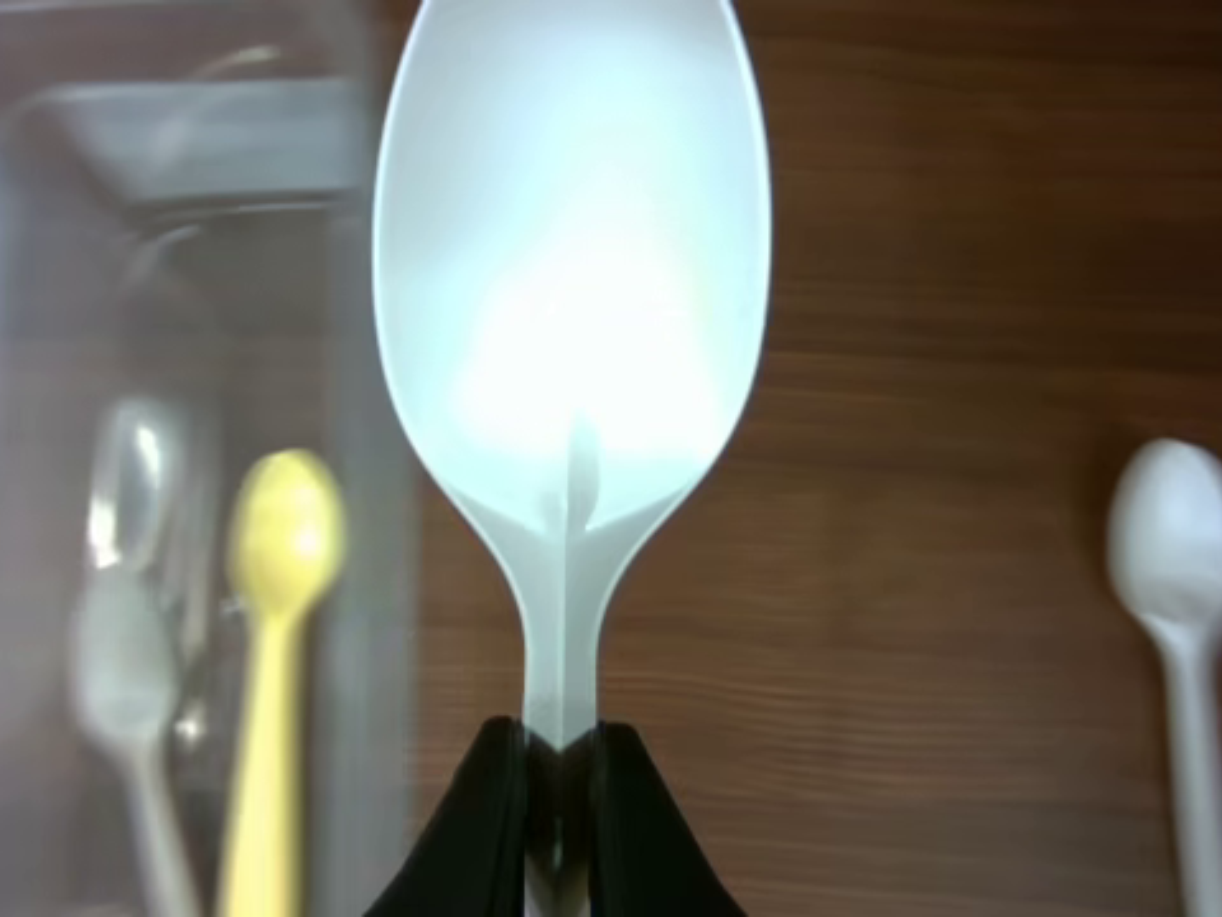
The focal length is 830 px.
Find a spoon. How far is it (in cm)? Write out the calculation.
Position in the image: (1179, 523)
Edges: (1178, 444), (1178, 836)
Size in the image = 836 − 444 = 392 px
Physical size ≈ 12.2 cm
Distance = focal length × physical size / size in the image = 830 × 12.2 / 392 = 25.8 cm
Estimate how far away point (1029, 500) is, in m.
0.276
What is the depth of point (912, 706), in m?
0.264
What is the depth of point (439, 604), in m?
0.277
